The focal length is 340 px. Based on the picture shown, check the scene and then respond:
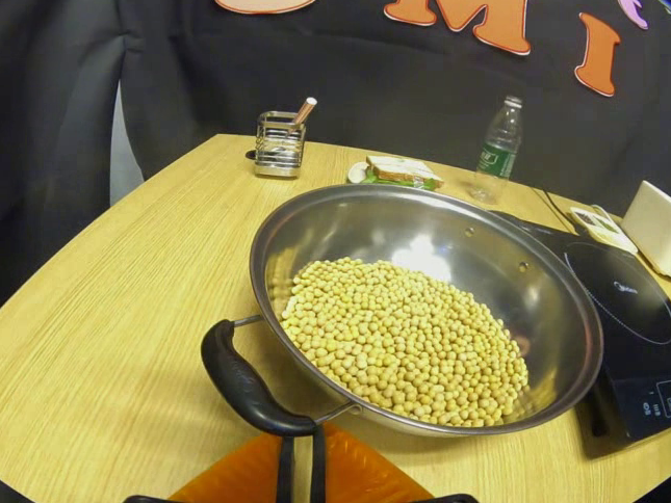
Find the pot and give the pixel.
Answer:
(426, 302)

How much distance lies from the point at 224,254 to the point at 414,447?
241 millimetres

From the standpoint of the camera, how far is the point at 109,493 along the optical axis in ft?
0.315

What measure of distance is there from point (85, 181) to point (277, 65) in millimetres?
559

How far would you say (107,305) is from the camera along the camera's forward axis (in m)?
0.212

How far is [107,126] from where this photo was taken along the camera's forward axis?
62.0 centimetres

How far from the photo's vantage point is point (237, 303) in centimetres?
24.4

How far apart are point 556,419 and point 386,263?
0.711 feet

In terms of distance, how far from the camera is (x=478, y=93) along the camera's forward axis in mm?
627

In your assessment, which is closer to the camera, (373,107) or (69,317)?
(69,317)

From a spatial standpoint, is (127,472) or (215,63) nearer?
(127,472)

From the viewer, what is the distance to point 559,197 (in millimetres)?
678

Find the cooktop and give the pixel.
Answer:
(642, 335)

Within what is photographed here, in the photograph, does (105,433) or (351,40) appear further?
(351,40)

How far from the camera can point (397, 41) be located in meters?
0.580

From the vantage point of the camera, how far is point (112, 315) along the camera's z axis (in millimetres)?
206

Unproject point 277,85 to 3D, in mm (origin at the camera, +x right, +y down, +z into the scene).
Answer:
(-126, -453, 695)

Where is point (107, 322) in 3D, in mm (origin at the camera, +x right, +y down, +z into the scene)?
(-168, 59, 199)

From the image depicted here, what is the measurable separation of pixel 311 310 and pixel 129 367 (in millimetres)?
136
